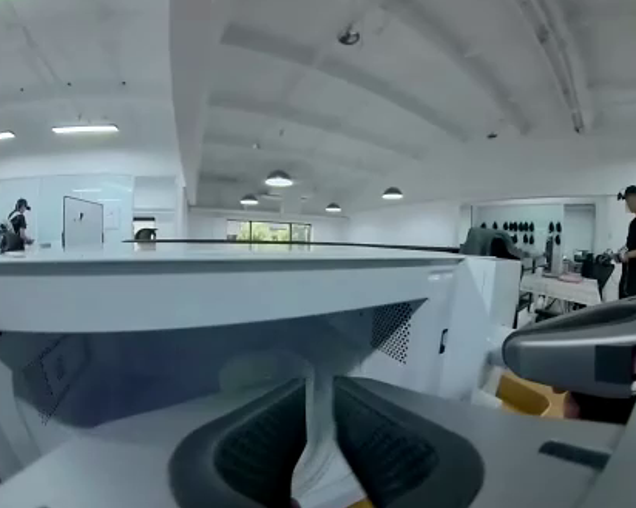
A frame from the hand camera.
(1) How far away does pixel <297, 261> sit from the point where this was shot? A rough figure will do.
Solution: 0.1 meters.
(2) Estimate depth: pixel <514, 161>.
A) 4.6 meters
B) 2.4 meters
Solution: A
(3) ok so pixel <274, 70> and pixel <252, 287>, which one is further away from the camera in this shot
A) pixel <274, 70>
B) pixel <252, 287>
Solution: A
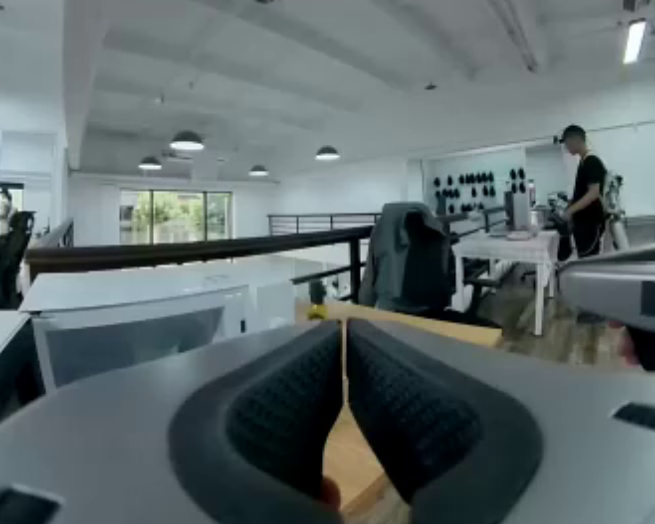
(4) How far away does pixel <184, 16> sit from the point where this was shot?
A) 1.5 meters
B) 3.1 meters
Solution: B
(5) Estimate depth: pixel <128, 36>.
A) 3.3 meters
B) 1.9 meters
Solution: A
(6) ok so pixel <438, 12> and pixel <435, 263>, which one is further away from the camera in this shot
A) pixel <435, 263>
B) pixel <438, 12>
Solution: B
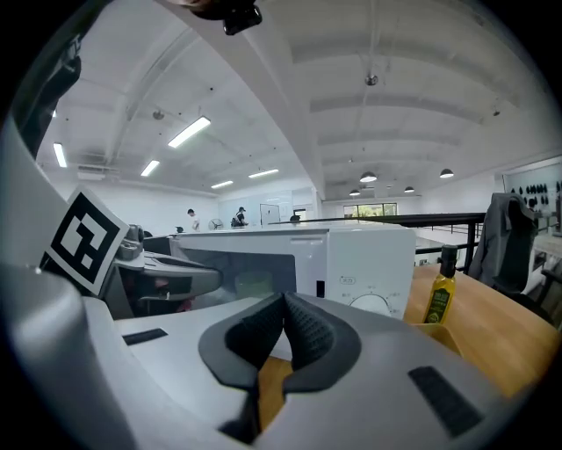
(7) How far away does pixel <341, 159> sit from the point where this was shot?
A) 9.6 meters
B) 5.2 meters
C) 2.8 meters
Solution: B
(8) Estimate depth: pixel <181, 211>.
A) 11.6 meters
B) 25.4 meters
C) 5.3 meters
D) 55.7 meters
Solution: C
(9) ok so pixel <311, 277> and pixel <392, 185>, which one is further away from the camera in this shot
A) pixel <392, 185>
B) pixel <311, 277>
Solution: A
